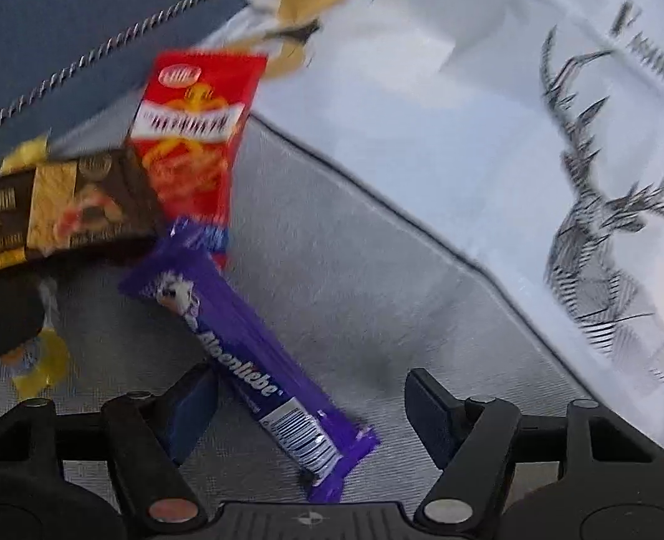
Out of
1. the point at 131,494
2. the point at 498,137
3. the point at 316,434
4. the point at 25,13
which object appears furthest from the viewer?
the point at 498,137

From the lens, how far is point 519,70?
10.36 inches

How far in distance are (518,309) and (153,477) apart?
162 millimetres

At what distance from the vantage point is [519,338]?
181mm

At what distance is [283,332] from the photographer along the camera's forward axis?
158 millimetres

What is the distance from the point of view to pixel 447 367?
0.17m

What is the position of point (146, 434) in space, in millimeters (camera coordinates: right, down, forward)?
(-33, 30, 76)

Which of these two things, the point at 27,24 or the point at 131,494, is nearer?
the point at 131,494

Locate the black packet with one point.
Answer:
(23, 222)

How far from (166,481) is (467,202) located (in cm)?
16.9

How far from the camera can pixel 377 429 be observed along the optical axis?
0.504ft

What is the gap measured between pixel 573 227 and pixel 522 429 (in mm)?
171

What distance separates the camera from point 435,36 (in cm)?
26.2

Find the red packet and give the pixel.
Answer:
[191, 128]

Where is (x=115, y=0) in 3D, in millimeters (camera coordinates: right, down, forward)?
(-121, -152, 209)

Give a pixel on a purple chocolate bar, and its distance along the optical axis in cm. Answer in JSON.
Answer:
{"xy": [253, 346], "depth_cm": 13.8}

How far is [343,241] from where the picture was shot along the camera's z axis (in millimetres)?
175

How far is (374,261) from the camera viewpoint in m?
0.17

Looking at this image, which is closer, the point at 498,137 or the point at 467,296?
the point at 467,296

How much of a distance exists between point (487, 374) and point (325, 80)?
0.15m
